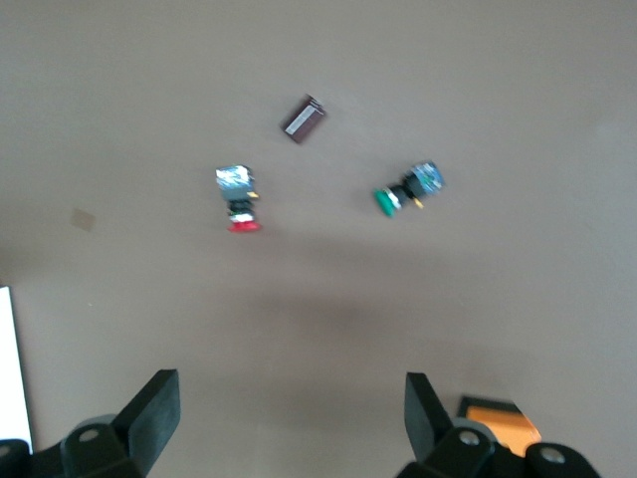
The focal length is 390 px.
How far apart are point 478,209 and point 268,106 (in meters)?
0.294

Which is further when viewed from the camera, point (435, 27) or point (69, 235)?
point (69, 235)

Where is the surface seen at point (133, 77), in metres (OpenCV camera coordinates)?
(-0.232, -0.203, 0.474)

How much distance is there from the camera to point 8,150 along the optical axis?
0.493 m

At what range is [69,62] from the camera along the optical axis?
0.474 m

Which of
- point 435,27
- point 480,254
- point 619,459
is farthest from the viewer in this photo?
point 619,459

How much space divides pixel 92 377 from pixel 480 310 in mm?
546

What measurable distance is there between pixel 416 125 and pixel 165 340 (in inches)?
17.18

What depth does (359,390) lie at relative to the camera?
0.532 m

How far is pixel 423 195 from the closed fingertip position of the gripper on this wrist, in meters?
0.345

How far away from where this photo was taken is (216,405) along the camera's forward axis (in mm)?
542

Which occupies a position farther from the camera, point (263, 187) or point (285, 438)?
point (285, 438)

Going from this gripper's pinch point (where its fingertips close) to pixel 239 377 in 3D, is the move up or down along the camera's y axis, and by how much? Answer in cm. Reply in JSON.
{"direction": "down", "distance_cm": 13.1}

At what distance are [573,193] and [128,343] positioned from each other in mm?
620

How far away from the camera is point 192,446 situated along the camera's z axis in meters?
0.553

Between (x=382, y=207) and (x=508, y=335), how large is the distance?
0.244 metres

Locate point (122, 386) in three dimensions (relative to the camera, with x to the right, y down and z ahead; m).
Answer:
(-0.281, 0.207, 0.541)

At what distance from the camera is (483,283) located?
503mm

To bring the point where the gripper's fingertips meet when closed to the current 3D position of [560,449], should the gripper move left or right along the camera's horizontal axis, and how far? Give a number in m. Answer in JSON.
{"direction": "right", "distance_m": 0.072}

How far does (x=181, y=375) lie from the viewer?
1.760ft

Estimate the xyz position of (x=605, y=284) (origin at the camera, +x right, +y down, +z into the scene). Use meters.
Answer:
(0.372, 0.057, 0.498)

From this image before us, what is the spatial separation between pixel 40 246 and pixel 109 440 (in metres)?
0.518

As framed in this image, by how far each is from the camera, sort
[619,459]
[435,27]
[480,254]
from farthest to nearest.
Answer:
1. [619,459]
2. [480,254]
3. [435,27]

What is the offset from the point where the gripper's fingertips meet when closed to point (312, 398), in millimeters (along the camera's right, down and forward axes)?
(-2, 161, 372)

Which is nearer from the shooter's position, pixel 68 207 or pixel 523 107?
pixel 523 107

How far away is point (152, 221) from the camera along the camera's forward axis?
50.3 centimetres

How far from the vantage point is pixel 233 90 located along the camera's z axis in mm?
473
